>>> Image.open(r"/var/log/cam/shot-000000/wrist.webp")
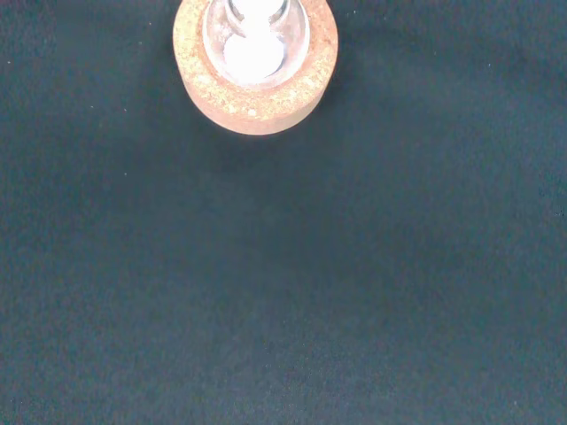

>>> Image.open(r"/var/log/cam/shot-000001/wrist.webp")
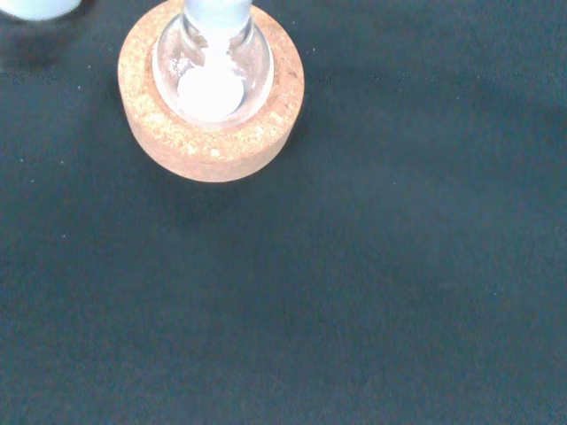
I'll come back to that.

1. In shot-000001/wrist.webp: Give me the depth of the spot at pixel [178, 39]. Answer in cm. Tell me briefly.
Depth: 20.7 cm.
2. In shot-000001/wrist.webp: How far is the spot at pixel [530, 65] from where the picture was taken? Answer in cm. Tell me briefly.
Maybe 29.5 cm.
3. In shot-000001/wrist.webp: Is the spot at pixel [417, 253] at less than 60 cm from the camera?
Yes
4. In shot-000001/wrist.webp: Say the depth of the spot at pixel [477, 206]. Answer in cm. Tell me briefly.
Maybe 26.6 cm.
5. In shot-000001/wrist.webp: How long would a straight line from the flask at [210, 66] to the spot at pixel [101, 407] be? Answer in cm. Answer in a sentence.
I'd say 14.0 cm.
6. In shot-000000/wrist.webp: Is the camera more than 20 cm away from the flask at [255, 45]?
Yes
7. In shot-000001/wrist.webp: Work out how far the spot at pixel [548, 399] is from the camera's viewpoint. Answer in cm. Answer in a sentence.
I'd say 24.7 cm.
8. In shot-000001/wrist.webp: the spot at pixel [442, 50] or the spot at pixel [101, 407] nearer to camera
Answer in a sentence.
It's the spot at pixel [101, 407].
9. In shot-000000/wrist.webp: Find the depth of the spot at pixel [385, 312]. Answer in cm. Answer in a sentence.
The camera is 27.5 cm from the spot at pixel [385, 312].
